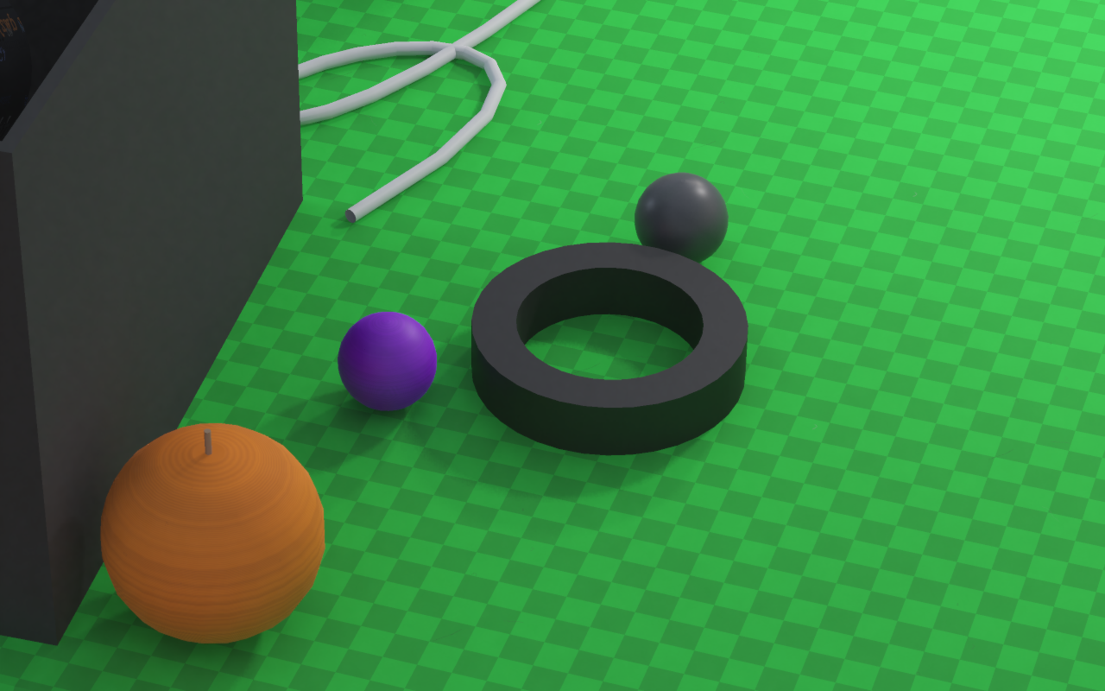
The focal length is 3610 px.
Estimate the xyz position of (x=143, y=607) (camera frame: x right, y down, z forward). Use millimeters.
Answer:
(-148, 95, 1310)

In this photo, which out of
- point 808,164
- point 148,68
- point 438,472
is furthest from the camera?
point 808,164

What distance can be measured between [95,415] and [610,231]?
301mm

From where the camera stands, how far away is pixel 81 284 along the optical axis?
1298 millimetres

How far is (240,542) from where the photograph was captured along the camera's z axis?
129.4 centimetres

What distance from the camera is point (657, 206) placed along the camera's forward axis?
4.963 ft

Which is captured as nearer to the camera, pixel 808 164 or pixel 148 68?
pixel 148 68

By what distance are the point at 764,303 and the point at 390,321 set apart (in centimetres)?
17.3

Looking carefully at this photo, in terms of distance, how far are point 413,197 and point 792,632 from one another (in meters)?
0.32

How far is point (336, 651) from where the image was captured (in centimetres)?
133.8

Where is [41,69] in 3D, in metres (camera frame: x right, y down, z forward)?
(-0.221, -0.119, 1.558)

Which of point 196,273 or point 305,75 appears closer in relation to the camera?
point 196,273

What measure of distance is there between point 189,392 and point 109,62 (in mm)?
203

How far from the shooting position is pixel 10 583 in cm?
132.6

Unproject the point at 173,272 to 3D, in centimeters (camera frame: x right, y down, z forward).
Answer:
(-14.7, -2.8, 140.3)

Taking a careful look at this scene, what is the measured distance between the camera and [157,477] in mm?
1304

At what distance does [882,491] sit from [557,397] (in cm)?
13.3

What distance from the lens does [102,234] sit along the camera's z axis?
131.2cm

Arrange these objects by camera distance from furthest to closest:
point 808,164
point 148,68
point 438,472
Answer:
point 808,164
point 438,472
point 148,68

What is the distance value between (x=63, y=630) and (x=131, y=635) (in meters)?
0.03

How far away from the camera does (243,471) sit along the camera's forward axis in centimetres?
130.4

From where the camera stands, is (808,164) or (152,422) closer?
(152,422)

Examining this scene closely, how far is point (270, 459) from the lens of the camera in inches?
51.77
